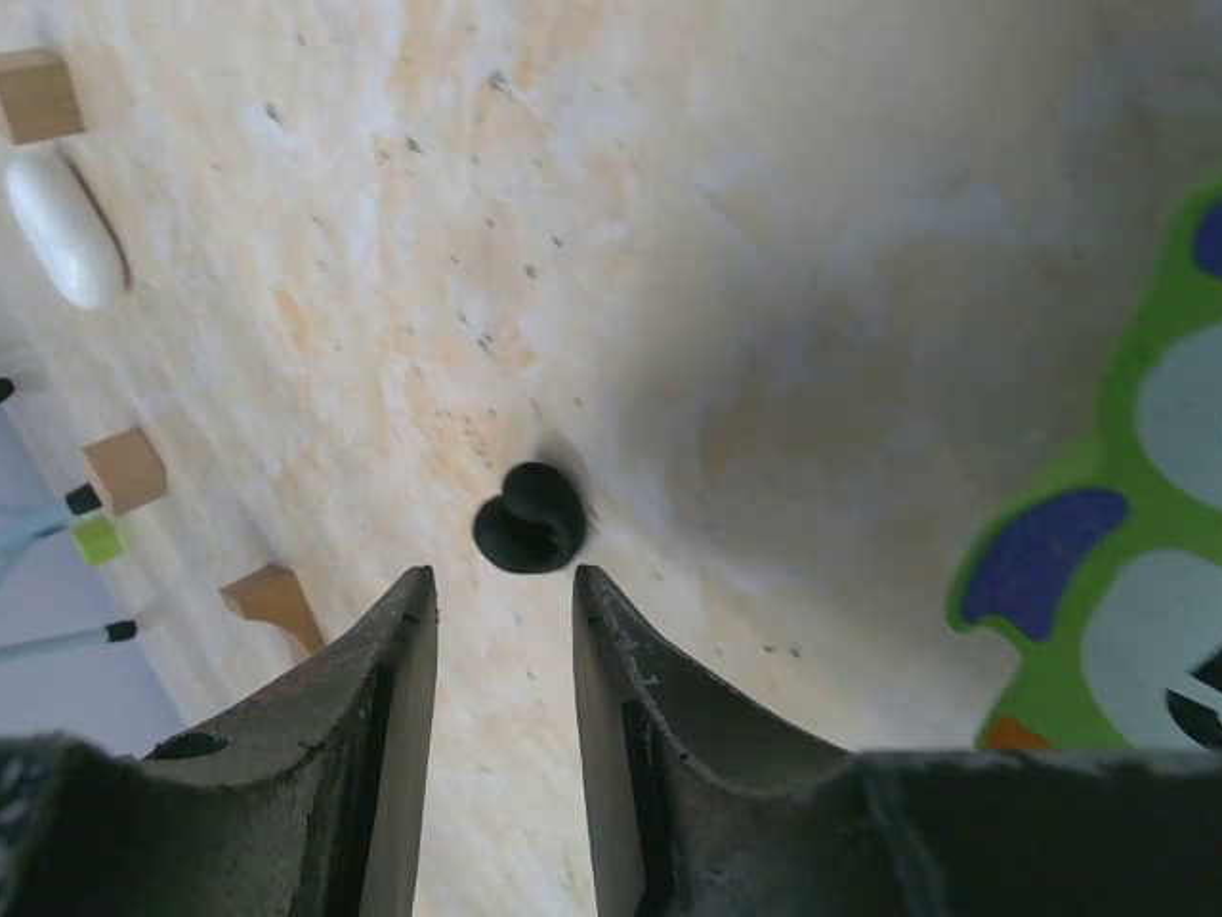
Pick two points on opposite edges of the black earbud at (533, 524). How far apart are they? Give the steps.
Real span ≈ 2.5 cm
Opposite edges: (498, 568), (569, 480)
Span in pixels = sqrt((569 - 498)^2 + (568 - 480)^2) = 113 px
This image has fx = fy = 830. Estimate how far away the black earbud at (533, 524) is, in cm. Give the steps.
Depth = focal length * real span / span in pixels = 830 * 2.5 / 113 = 18.4 cm
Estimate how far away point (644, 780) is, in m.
0.071
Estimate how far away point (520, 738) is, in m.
0.239
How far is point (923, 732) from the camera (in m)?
0.128
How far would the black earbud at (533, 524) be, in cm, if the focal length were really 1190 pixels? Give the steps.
Depth = focal length * real span / span in pixels = 1190 * 2.5 / 113 = 26.3 cm
